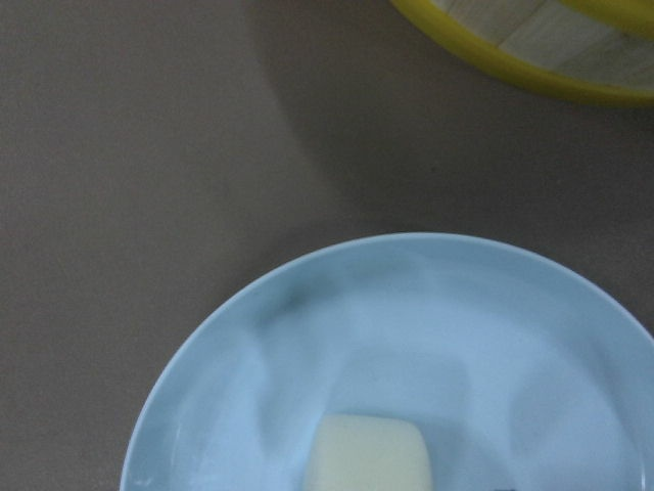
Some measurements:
Given 40 centimetres, is the spot at pixel x=331, y=407 nearer the camera than that? Return a boolean.
True
How far back from the lens is the spot at pixel x=106, y=77?
15.9 centimetres.
What's the range from the camera to the spot at pixel x=566, y=342?
16.0 centimetres.
What depth would a depth sensor at the camera report for the spot at pixel x=329, y=89?
15.9 centimetres.
